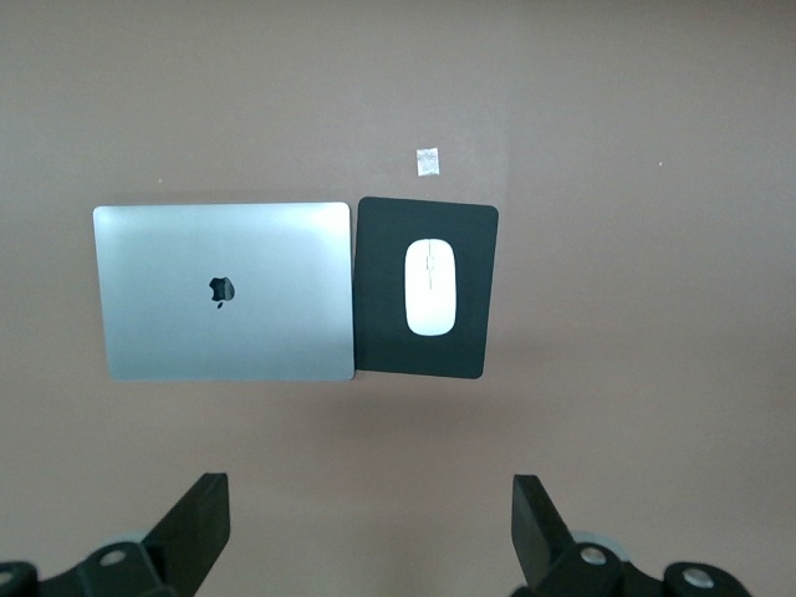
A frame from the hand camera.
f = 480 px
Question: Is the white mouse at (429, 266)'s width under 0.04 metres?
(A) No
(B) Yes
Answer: A

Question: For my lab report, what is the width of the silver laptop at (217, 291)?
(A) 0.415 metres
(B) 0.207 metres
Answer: B

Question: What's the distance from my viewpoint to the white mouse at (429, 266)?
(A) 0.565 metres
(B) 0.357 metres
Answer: A

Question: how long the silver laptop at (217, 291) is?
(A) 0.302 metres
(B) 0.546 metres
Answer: A

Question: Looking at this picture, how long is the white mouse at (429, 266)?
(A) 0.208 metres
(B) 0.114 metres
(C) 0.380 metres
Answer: B

